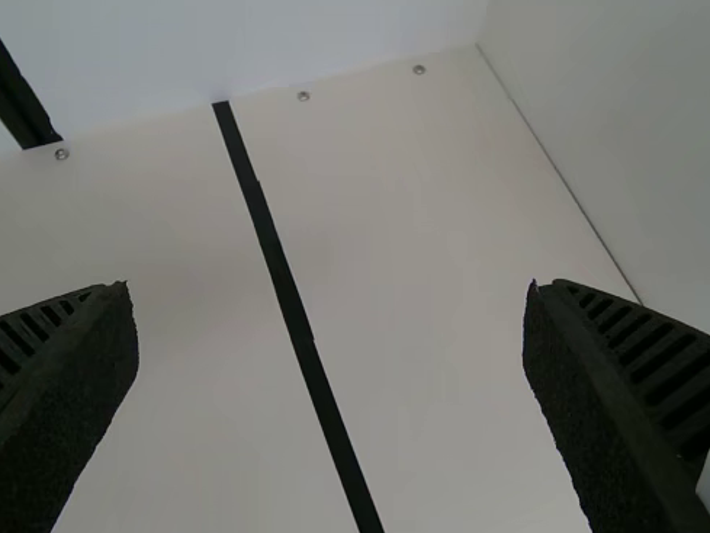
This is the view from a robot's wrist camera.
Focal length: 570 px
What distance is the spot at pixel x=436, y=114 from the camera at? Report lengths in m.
Approximately 0.630m.

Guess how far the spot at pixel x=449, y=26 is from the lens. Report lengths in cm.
Roughly 64.8cm.

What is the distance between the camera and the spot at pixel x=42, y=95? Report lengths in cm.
Its depth is about 53.9cm.

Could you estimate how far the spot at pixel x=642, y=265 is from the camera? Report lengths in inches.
20.5in.

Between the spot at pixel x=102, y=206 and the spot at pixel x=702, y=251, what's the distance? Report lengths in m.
~0.538m

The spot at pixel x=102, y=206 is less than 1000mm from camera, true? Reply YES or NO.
YES

